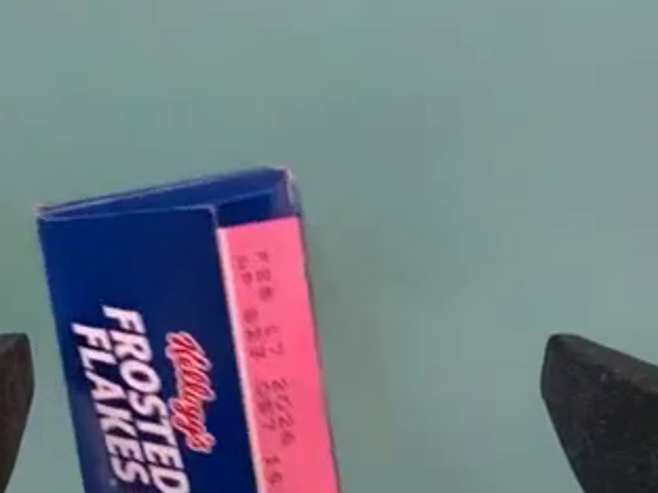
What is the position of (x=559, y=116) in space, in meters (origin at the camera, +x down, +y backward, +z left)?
(-0.047, -0.262, -0.082)

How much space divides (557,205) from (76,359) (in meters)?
0.203

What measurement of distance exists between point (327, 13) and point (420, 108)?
1.92 inches

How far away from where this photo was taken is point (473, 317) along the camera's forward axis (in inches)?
10.29

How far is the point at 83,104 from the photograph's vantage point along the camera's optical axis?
24.6 cm

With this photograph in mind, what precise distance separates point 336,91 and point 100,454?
0.585 ft

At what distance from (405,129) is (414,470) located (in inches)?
4.98

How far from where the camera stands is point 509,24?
0.848ft

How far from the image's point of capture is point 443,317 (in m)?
0.260

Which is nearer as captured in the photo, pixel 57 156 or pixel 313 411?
pixel 313 411

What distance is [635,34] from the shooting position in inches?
10.30

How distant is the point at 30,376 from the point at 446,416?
0.187m

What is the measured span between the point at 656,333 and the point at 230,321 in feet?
0.693

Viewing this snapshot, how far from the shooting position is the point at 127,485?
0.107m

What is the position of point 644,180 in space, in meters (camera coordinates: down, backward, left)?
(-0.024, -0.265, -0.112)

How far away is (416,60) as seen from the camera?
257mm

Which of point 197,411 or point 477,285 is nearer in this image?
point 197,411

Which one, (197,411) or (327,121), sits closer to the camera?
(197,411)

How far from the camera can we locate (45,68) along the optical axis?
9.62 inches

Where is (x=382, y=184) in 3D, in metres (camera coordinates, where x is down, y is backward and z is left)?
(-0.023, -0.257, -0.019)

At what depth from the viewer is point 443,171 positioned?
259mm
